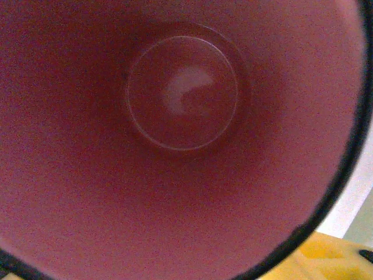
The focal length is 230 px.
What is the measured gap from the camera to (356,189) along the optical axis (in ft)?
0.487

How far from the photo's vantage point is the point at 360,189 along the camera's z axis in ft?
0.486

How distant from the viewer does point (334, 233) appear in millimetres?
154
